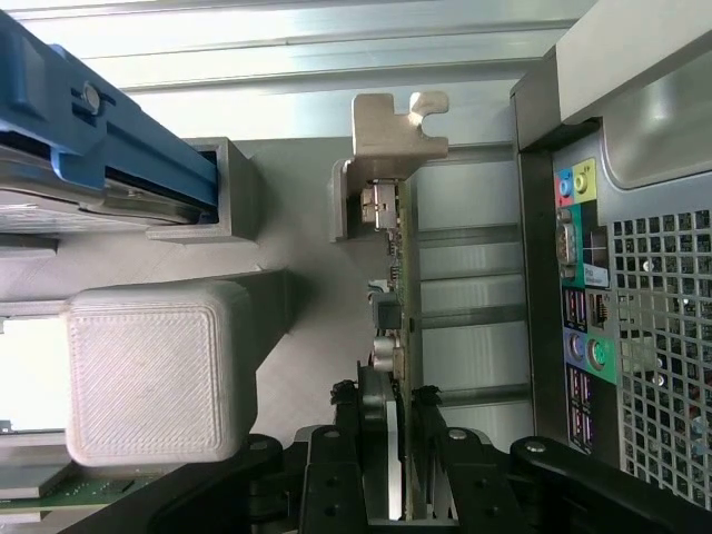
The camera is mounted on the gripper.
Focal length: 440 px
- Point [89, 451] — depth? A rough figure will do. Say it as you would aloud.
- seven centimetres
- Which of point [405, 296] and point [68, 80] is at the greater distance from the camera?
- point [405, 296]
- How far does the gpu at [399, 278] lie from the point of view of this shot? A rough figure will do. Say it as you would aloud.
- fourteen centimetres
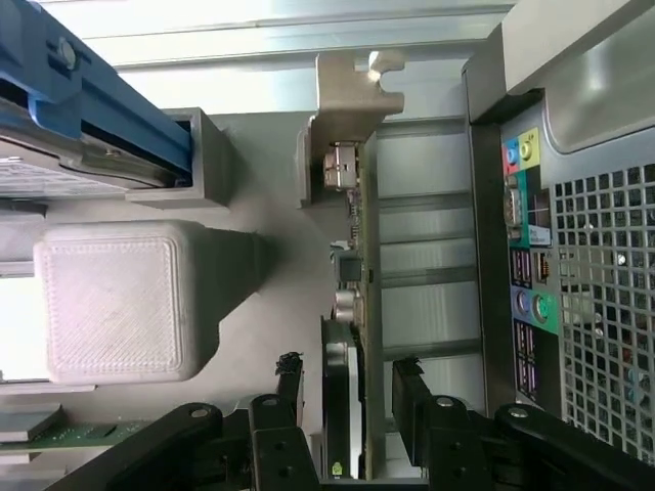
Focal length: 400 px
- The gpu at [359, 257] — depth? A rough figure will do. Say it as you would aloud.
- fourteen centimetres
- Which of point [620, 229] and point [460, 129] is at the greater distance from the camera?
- point [460, 129]
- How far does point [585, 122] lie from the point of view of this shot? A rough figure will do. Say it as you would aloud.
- fourteen centimetres
